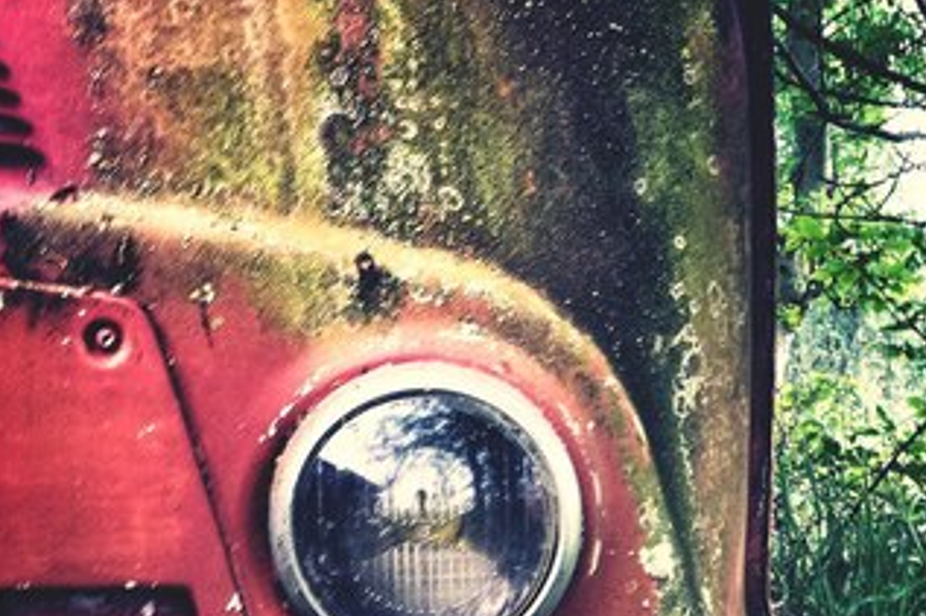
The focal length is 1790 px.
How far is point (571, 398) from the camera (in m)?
1.192
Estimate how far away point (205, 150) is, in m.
1.194
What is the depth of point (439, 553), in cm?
112.5
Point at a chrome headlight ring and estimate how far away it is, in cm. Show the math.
Pixel: (425, 518)
Endpoints: (276, 477), (576, 559)
Span in the image = sqrt((576 - 276)^2 + (559 - 477)^2) = 311 px
True span: about 19.7 cm
Distance = focal length * true span / span in the image = 1790 * 19.7 / 311 = 113.4 cm
